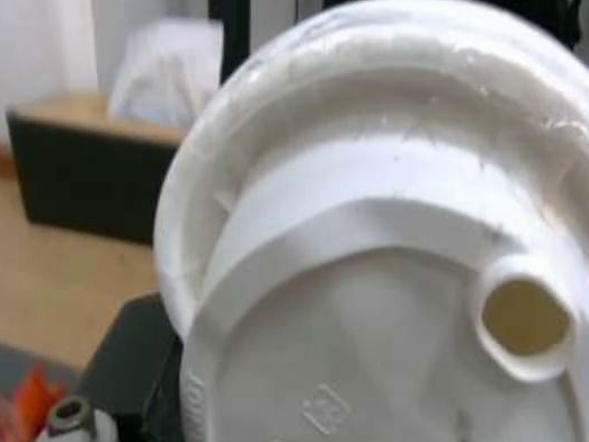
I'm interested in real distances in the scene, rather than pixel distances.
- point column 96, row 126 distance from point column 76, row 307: 0.120 m
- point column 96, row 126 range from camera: 0.479 m
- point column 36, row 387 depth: 0.293 m
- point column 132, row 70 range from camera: 0.521 m
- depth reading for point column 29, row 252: 0.490 m
